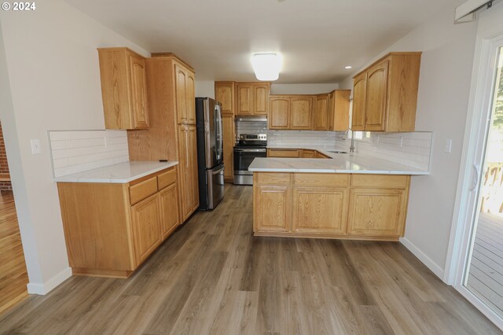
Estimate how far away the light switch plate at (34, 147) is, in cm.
180.0
